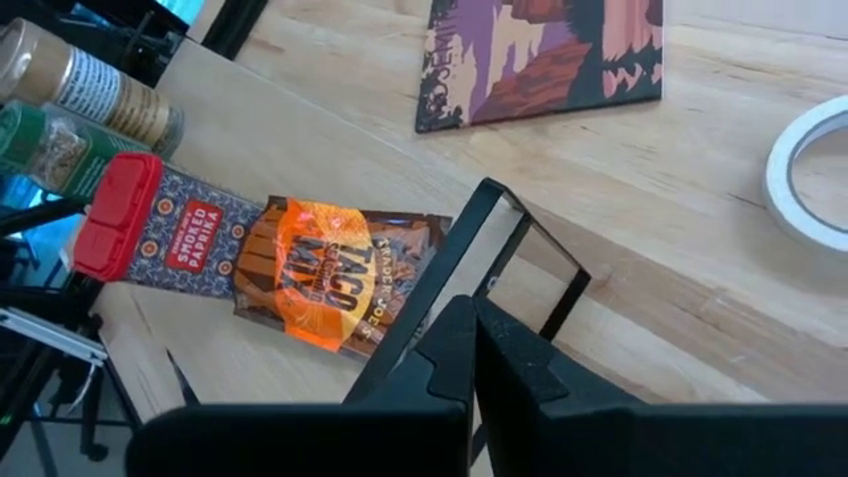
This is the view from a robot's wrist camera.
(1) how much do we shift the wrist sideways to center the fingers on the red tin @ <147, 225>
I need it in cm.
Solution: left 15.2 cm
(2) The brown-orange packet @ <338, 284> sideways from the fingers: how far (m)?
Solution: left 0.059 m
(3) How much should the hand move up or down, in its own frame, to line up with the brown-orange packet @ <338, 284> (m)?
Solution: down 0.044 m
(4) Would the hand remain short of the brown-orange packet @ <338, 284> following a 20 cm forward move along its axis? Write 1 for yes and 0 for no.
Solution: 0
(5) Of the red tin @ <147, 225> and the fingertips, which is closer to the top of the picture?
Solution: the red tin @ <147, 225>
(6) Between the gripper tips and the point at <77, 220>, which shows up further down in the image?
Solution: the gripper tips
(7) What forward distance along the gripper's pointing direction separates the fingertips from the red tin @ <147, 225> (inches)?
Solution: approximately 4.1 in
